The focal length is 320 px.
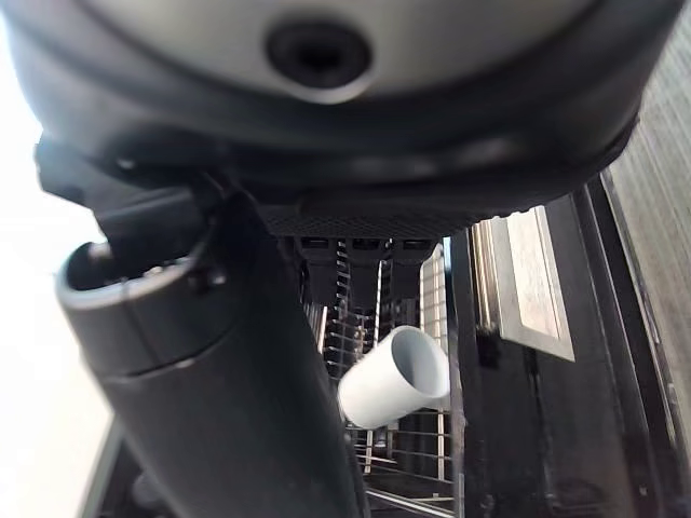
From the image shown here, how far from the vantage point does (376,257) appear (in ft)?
0.46

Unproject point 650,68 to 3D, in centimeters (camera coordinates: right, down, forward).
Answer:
(4.3, -2.8, 4.4)

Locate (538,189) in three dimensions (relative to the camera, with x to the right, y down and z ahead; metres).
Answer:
(0.034, -0.014, 0.057)

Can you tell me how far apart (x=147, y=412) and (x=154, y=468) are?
13mm

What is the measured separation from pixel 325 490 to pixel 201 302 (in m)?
0.05

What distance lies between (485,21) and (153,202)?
4.9cm

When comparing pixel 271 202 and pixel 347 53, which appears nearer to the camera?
pixel 347 53

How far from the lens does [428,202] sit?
0.06m

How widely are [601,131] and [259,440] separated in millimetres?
74

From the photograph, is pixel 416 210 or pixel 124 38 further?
pixel 416 210

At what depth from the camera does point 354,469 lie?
7.8cm

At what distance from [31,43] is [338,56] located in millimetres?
38

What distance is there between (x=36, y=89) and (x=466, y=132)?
6.0 cm

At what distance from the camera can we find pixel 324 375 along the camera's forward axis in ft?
0.23

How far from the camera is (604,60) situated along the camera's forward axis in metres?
0.04

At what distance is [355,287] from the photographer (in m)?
0.16

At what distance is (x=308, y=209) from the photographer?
6.3 cm

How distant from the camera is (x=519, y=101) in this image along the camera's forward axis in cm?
4.4

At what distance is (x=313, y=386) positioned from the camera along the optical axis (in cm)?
6.4

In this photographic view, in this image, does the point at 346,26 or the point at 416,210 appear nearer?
the point at 346,26

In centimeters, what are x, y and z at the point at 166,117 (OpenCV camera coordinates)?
(-2.4, -2.1, 4.4)
